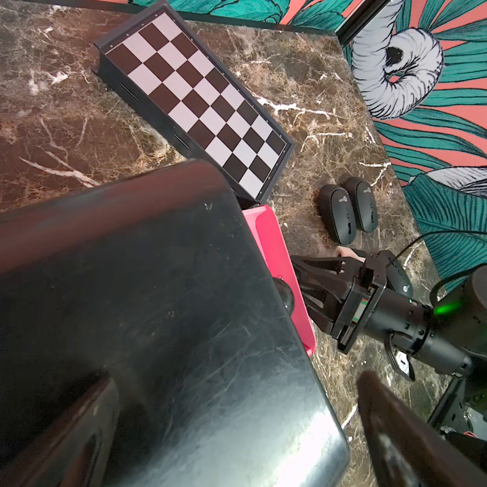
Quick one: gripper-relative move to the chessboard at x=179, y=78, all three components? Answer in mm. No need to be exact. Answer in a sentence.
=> Reaching the chessboard at x=179, y=78 means the fingers travel 68 mm to the left, 98 mm up and 310 mm forward.
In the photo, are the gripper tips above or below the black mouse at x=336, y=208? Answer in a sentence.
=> In the photo, the gripper tips are below the black mouse at x=336, y=208.
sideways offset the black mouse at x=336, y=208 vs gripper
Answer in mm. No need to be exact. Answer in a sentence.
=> The lateral move that lines the hand up with the black mouse at x=336, y=208 is 156 mm to the right.
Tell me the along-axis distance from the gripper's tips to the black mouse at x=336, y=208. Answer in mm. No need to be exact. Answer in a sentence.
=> In the gripper's forward direction, the gap from the tips to the black mouse at x=336, y=208 measures 334 mm.
